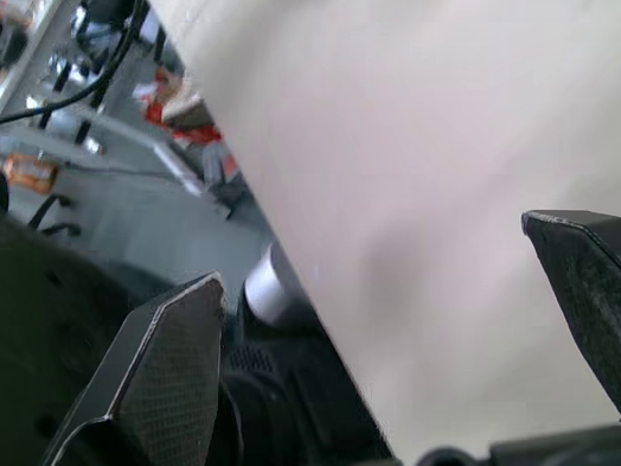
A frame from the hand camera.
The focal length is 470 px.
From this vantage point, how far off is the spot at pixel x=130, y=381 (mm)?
About 68 mm from the camera.
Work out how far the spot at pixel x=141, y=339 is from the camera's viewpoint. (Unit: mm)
Looks like 74 mm.
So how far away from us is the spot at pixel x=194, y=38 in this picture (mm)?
Roughly 350 mm.
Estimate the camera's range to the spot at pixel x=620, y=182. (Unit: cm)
The spot at pixel x=620, y=182 sits about 13.7 cm away.
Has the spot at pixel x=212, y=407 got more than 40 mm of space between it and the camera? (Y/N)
Y
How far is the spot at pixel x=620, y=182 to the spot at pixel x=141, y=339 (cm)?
Roughly 14.1 cm in a straight line.
